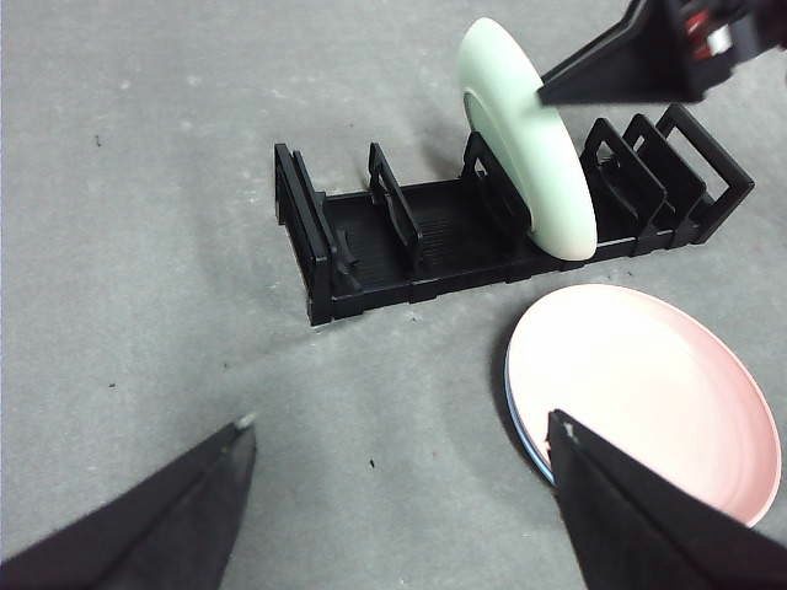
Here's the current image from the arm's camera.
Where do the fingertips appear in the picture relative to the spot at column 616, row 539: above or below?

In the picture, the fingertips are above the spot at column 616, row 539.

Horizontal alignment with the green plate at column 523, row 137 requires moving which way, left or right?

Aligning the TCP with the green plate at column 523, row 137 requires a shift to the right.

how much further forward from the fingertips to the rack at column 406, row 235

Counting only the direction the gripper points, the rack at column 406, row 235 is ahead of the jaw tips by 30.6 cm.

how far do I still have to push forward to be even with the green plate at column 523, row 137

Along where the gripper points, the separation between its tips and the green plate at column 523, row 137 is 25.8 cm.

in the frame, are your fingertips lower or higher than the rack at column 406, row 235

In the frame, the fingertips appear lower than the rack at column 406, row 235.

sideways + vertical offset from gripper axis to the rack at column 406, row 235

The in-plane displacement from the gripper axis to the rack at column 406, row 235 amounts to 0.2 cm right and 3.4 cm down.

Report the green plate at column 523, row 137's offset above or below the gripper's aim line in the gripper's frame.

The gripper's vertical error to the green plate at column 523, row 137, expressed in its own frame, is 4.2 cm up.

